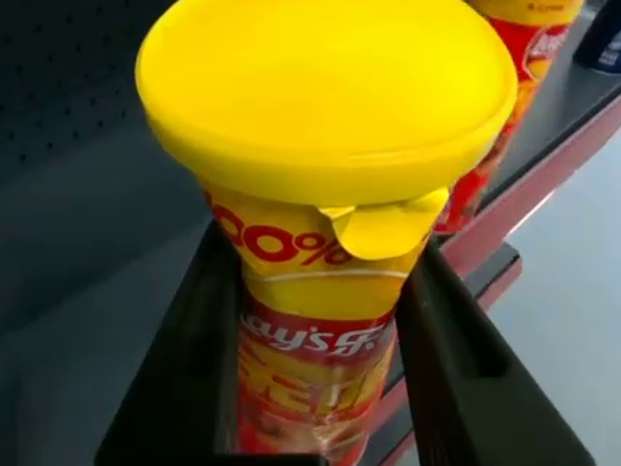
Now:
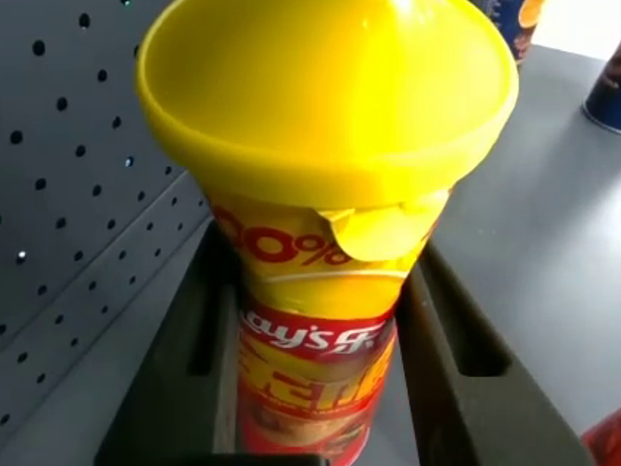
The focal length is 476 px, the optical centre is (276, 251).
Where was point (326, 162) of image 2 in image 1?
moved
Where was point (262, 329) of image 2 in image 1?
on the gripper
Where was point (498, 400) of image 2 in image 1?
on the gripper
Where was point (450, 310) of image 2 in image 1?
on the gripper
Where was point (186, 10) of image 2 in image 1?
moved
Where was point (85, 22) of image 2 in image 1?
out of view
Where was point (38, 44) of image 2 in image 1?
out of view
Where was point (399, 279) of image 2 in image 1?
on the gripper
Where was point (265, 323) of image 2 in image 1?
on the gripper
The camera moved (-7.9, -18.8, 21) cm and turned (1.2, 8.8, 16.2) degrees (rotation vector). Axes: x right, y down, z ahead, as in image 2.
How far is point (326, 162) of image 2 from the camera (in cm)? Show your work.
In image 1: it moved, so can't triangulate
Depth ≈ 6.6 cm
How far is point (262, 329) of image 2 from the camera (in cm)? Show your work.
In image 1: it moves with the camera, so can't triangulate
Depth ≈ 10.4 cm
